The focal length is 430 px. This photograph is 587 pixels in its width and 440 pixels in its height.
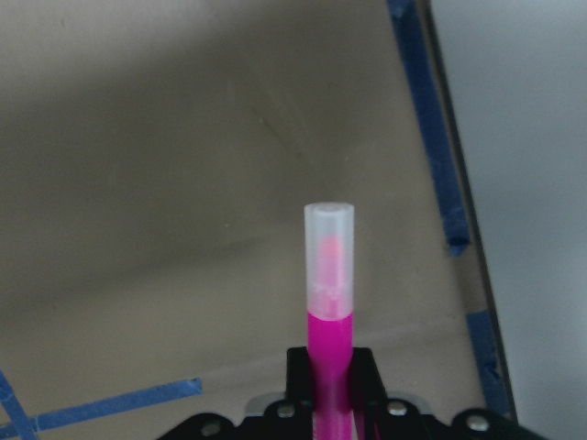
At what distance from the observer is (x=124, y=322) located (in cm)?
20.6

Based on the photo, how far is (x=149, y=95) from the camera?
0.574ft

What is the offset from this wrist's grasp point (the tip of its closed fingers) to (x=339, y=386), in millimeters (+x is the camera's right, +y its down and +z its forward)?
(2, -2, -18)

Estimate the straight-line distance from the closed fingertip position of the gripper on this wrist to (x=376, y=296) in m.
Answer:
0.049

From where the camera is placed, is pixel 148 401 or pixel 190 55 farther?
pixel 148 401

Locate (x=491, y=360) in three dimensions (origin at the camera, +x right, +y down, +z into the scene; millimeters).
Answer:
(93, 66, 202)

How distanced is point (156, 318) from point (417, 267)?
0.411ft

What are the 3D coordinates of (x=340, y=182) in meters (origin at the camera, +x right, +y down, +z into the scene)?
(0.019, -0.017, 0.181)

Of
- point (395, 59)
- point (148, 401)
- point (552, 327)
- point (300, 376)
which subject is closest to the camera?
point (300, 376)

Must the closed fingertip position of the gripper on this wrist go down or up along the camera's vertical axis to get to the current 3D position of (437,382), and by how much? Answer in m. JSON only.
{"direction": "down", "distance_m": 0.021}

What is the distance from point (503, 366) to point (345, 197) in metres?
0.111

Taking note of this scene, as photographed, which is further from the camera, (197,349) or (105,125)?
(197,349)

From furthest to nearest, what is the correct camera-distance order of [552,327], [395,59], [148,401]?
[148,401] > [552,327] > [395,59]

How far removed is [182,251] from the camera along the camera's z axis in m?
0.194

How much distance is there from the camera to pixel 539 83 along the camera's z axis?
0.160 metres

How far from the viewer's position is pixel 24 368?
0.713 ft

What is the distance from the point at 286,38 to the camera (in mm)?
166

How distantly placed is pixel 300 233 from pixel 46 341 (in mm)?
140

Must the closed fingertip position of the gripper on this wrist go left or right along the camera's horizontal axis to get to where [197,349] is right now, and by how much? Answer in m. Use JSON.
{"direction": "left", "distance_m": 0.061}

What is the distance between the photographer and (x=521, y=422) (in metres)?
0.204

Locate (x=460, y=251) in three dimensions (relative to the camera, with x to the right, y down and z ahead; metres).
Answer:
(0.073, 0.013, 0.187)

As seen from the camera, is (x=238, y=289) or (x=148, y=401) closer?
(x=238, y=289)

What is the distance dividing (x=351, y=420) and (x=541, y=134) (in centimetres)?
12.9

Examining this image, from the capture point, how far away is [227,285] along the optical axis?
19.8 cm

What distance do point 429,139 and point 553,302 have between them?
0.294 feet

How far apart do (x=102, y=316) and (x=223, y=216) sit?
8.0cm

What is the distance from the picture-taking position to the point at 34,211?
192 millimetres
